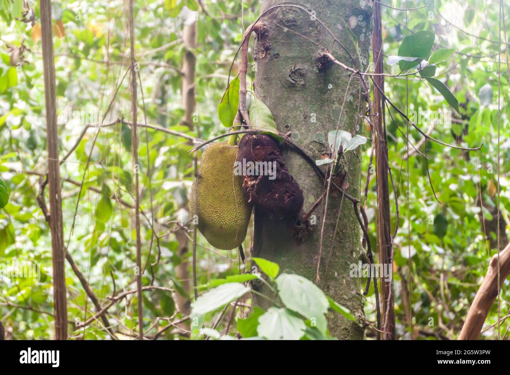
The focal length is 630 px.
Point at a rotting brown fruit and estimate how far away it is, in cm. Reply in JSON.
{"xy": [265, 187], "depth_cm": 199.5}
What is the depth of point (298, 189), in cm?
198.5
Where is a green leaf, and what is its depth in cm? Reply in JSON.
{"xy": [217, 298], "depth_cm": 151.2}
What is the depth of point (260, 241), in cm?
207.3
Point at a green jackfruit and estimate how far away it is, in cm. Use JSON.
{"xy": [221, 198], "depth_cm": 222.1}
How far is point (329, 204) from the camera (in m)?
2.035
